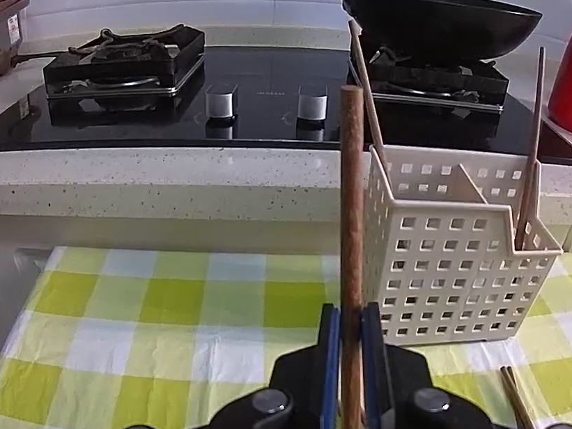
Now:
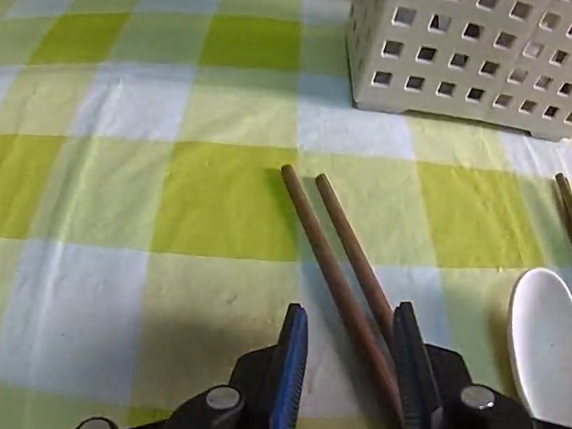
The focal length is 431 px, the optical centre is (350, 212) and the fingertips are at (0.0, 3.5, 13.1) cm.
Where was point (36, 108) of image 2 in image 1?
[161, 358]
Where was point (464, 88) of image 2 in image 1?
[433, 328]
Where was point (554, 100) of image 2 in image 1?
[495, 320]
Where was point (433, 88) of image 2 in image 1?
[413, 332]
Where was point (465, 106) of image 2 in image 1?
[436, 337]
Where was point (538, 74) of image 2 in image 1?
[480, 310]
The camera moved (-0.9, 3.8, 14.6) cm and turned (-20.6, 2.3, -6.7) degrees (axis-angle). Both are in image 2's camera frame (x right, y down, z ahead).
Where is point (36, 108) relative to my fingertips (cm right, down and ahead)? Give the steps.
Same point in image 1: (161, 358)
Lens distortion: too large to triangulate
Depth by eye ≈ 17.5 cm
Right of the camera ≈ -16.3 cm
Down from the camera ≈ -5.4 cm
Offset = (right, down, depth) − fingertips = (-16.3, -5.4, 17.5) − (0.0, 3.5, 13.1) = (-16.3, -8.9, 4.4) cm
Between the fingers? no
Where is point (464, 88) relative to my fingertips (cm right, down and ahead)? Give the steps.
Same point in image 1: (433, 328)
Lens distortion: too large to triangulate
Depth by eye ≈ 20.7 cm
Right of the camera ≈ 5.8 cm
Down from the camera ≈ -6.3 cm
Offset = (right, down, depth) − fingertips = (5.8, -6.3, 20.7) − (0.0, 3.5, 13.1) = (5.8, -9.8, 7.6) cm
Between the fingers? no
